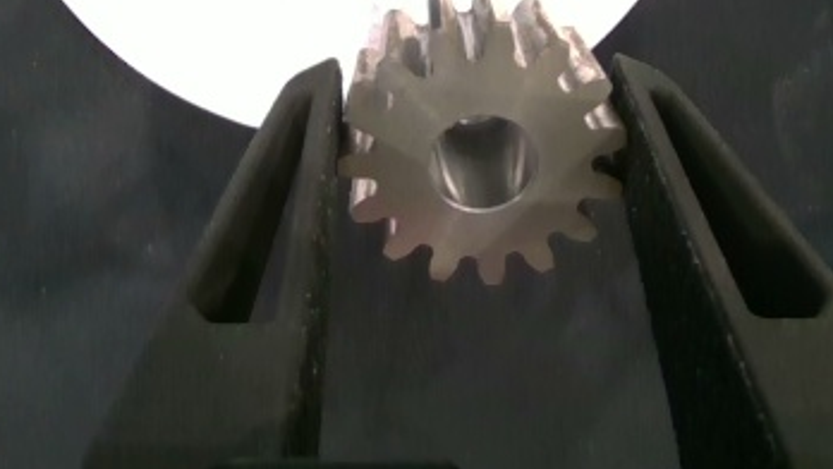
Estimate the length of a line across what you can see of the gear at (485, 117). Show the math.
Physical size ≈ 3.7 cm
Endpoints: (472, 258), (496, 3)
Apparent size = sqrt((496 - 472)^2 + (258 - 3)^2) = 256 px
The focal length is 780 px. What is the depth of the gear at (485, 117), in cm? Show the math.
Depth = focal length * physical size / apparent size = 780 * 3.7 / 256 = 11.3 cm
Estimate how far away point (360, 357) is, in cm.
19.3
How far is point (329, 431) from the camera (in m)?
0.201
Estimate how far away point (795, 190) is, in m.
0.178
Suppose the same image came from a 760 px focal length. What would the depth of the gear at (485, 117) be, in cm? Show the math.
Depth = focal length * physical size / apparent size = 760 * 3.7 / 256 = 11.0 cm
